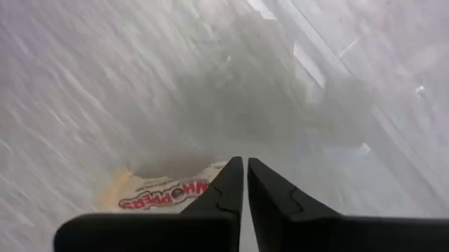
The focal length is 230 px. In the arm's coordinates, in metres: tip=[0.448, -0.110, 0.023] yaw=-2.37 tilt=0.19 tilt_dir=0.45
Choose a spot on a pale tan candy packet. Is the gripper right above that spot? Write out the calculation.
Pale tan candy packet: at (136, 194)
Where the gripper would land: (251, 147)
Gap right in the picture ~ -0.070 m
Gap up in the picture ~ -0.033 m
Picture right, in the arm's axes = (cos(yaw), sin(yaw)) = (cos(-2.37), sin(-2.37)) = (-0.717, -0.697)
Picture up, in the arm's axes = (-sin(yaw), cos(yaw)) = (0.697, -0.717)
Move = gap right * picture right + gap up * picture up = -0.070 * (-0.717, -0.697) + (-0.033) * (0.697, -0.717) = (0.027, 0.072) m
Target = tip + move = (0.448, -0.110) + (0.027, 0.072) = (0.475, -0.038) m
Distance to move = sqrt(0.027**2 + 0.072**2) = 0.077 m
Lined up (within 0.02 m)? 0.077 >= 0.02, so no
